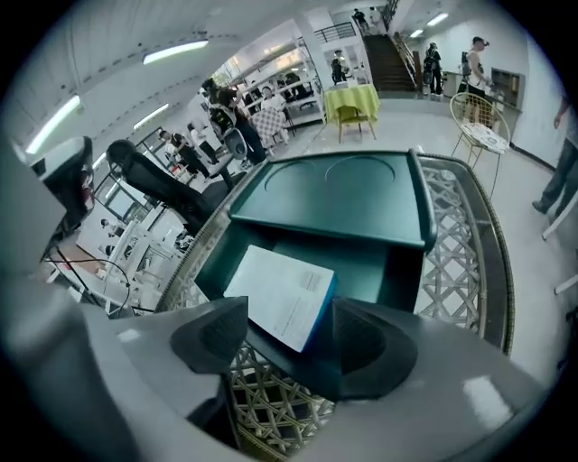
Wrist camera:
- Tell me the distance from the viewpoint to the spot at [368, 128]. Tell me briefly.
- 1.72m or so.
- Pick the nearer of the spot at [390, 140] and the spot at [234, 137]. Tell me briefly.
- The spot at [390, 140], it seems.
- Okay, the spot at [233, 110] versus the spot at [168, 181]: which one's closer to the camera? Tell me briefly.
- I'd say the spot at [168, 181].
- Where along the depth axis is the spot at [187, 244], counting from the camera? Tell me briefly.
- The spot at [187, 244] sits about 1.49m away.
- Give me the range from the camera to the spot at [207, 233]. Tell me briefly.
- I'd estimate 0.35m.
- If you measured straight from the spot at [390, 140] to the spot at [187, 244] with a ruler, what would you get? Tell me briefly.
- About 2.99m.
